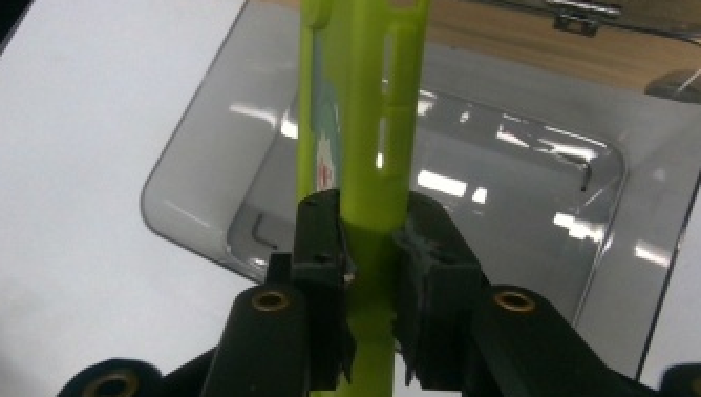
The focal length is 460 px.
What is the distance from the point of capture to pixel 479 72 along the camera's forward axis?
1.049 feet

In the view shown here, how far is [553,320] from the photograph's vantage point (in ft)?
0.23

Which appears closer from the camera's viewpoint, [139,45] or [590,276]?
[590,276]

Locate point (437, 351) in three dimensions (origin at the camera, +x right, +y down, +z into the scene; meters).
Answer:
(0.015, 0.027, 0.079)

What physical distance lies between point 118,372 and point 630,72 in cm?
26.5

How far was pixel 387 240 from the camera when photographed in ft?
0.30

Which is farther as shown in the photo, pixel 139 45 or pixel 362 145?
pixel 139 45

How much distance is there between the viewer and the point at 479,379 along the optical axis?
0.07 metres

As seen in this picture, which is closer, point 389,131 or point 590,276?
point 389,131

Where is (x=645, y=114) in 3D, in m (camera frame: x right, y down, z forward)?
(0.164, -0.047, 0.266)

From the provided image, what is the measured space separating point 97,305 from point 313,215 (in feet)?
0.97

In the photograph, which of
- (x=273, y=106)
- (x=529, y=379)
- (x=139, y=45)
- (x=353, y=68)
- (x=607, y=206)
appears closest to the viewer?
(x=529, y=379)

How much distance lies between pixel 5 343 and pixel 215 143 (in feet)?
0.77

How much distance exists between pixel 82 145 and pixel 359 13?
359mm

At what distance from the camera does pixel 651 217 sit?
21.9 cm

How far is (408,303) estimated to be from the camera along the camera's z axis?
0.09 m

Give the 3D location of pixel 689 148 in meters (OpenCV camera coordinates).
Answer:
(0.145, -0.021, 0.205)

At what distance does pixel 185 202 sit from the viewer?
0.842ft

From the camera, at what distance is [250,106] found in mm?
288

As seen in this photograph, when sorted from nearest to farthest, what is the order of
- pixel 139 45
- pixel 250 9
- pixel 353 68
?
pixel 353 68 → pixel 250 9 → pixel 139 45

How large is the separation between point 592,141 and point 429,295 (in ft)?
0.86

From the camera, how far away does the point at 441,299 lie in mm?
77
